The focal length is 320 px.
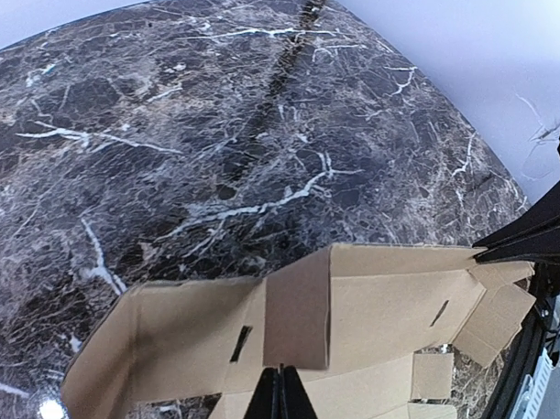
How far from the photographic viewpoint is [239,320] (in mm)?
138

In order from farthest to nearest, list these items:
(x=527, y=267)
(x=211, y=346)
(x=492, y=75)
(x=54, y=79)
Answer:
(x=492, y=75) > (x=54, y=79) > (x=527, y=267) > (x=211, y=346)

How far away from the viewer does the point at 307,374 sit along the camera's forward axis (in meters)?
0.19

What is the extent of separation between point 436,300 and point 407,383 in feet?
0.29

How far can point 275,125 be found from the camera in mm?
330

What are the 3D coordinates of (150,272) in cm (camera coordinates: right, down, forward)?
(-9.7, 4.7, 21.9)

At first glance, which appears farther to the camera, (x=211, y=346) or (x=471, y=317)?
(x=471, y=317)

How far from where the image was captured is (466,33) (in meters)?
0.49

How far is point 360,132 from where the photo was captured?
376 mm

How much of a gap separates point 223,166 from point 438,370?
26.9cm

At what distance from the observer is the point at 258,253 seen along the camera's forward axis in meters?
0.26

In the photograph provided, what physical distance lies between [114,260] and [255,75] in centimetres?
26.7

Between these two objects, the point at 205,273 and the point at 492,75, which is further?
the point at 492,75

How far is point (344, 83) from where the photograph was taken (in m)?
0.42

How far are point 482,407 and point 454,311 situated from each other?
168 mm

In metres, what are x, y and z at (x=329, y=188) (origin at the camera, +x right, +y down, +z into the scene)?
(0.050, -0.022, 0.315)

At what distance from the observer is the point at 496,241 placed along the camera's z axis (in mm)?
145

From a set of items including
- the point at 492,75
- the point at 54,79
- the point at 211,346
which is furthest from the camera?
the point at 492,75

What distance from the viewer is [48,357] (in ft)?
0.53

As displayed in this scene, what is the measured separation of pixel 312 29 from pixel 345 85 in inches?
5.66

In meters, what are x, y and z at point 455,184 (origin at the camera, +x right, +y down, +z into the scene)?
(0.252, -0.037, 0.405)

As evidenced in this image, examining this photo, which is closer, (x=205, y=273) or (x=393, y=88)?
(x=205, y=273)

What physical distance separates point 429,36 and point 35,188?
2.361ft
